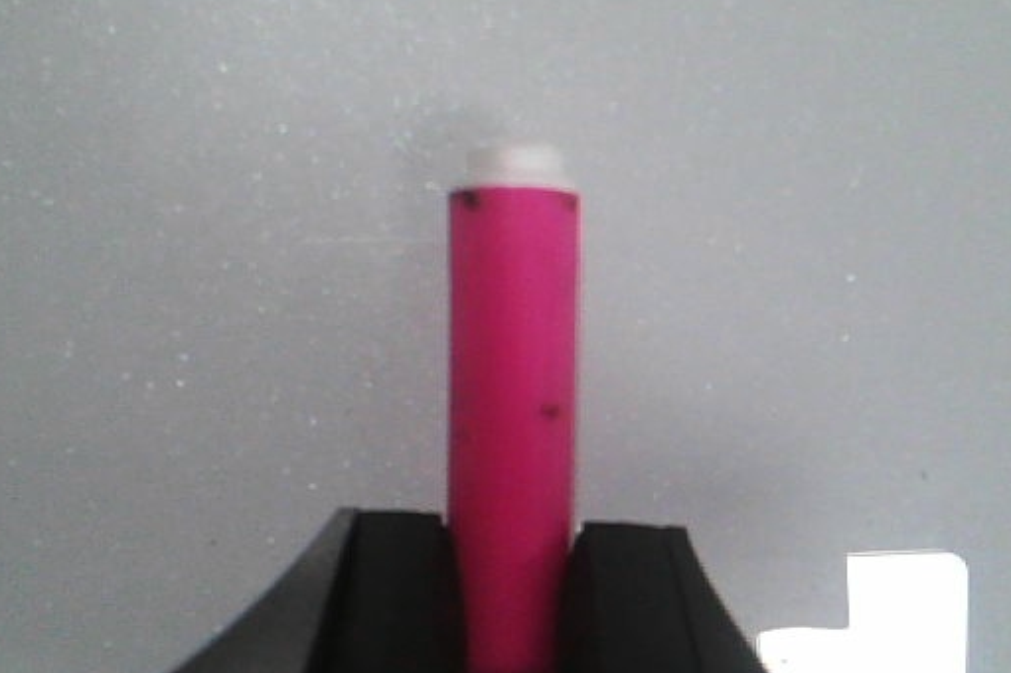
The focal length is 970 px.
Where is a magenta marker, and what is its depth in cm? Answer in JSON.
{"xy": [514, 214], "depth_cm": 10.4}
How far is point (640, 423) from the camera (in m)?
0.123
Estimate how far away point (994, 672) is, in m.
0.129
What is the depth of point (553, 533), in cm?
11.0
